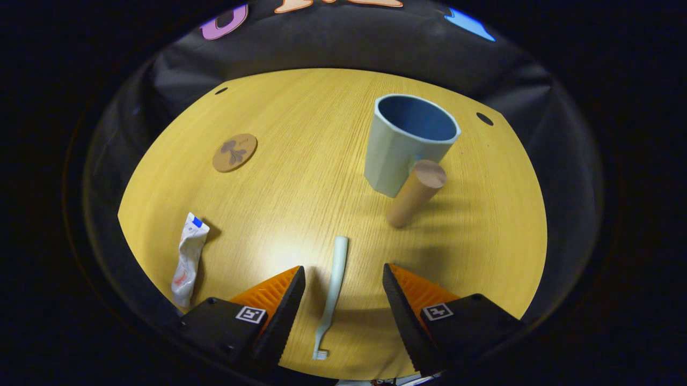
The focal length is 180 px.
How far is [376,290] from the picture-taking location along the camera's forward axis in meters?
0.144

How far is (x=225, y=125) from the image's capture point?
0.255 metres

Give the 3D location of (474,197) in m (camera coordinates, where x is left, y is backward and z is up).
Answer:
(-0.180, -0.187, 0.001)

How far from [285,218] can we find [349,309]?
0.416 feet

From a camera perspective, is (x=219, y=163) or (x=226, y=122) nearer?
(x=219, y=163)

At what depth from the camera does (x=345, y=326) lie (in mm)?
125

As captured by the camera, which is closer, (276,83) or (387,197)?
(387,197)

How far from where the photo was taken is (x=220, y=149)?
0.220 m

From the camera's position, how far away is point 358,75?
34.2cm

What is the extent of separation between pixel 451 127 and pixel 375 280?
0.587 ft

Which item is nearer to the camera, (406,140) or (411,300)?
(411,300)

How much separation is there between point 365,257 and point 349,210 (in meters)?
0.057

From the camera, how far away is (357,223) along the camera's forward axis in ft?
0.575

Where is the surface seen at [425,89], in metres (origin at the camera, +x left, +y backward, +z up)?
(-0.208, -0.319, 0.313)

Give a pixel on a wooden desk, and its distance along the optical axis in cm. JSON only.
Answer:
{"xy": [301, 177], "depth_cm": 20.0}

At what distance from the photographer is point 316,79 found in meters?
0.329

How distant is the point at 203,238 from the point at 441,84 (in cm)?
66.9

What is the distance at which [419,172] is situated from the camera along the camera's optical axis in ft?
0.305
